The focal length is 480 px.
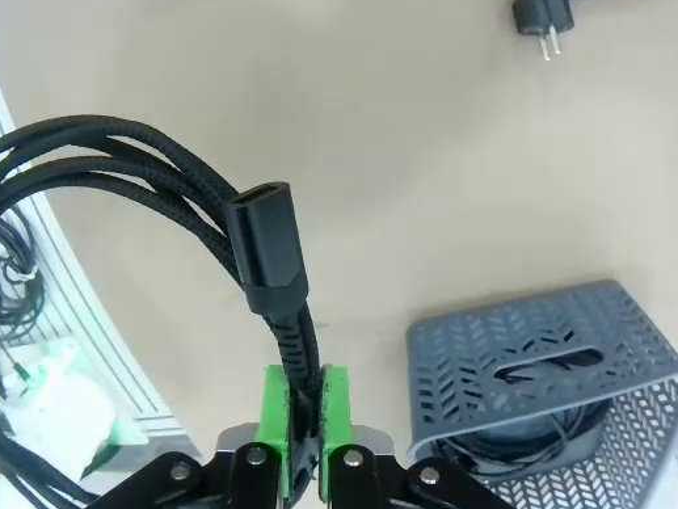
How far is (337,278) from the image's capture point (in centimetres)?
37.4

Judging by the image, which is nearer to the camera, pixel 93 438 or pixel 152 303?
pixel 152 303

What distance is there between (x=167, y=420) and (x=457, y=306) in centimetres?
53.5

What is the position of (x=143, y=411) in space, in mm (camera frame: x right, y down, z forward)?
(-315, 246, 689)

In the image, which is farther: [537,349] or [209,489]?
[537,349]

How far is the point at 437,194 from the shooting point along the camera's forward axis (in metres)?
0.334

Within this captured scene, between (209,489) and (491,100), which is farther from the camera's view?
(491,100)

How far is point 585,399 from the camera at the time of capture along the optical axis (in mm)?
268

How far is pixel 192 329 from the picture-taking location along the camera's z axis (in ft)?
1.334

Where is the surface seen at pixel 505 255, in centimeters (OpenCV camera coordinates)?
(13.0, 0.0, 35.8)

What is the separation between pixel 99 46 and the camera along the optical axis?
27.9 cm

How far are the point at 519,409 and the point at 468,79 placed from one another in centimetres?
21.7

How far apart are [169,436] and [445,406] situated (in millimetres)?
586

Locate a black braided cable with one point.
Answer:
(91, 168)

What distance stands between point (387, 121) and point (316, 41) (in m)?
0.071

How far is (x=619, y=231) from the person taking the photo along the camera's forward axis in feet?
1.126

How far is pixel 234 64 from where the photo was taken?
0.947 feet

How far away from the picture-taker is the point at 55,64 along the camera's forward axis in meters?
0.284
